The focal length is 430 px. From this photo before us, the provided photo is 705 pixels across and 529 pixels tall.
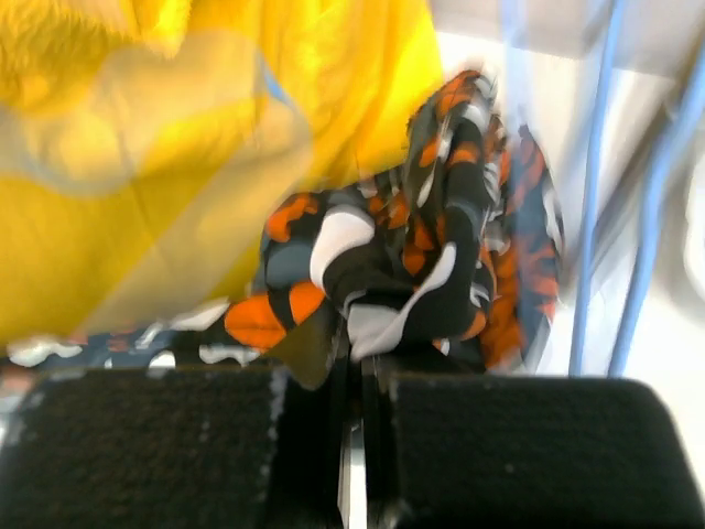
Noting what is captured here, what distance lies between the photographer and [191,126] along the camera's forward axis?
0.245 metres

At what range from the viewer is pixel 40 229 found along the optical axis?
248 millimetres

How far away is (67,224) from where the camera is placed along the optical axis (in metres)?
0.252

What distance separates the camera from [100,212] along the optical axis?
255 millimetres

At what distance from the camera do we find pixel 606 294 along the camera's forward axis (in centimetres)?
28.8

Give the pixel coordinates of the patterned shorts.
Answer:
(441,276)

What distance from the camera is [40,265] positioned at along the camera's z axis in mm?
253

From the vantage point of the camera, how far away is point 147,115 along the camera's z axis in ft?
0.801

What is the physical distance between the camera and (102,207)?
0.834ft
